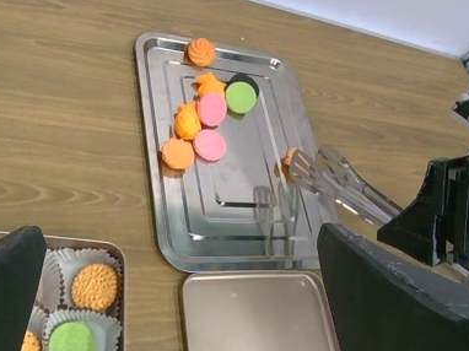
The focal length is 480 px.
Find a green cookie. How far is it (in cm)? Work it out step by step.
Pixel: (73, 341)
Edge pixels: (49, 347), (95, 347)
Span in the image = 95 - 49 = 46 px
True span ≈ 4.0 cm
Depth = focal length × true span / span in the image = 480 × 4.0 / 46 = 41.7 cm
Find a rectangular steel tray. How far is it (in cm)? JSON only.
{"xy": [231, 215], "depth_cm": 57.6}
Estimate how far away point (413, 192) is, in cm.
72.4
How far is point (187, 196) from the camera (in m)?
0.565
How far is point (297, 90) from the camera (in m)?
0.719
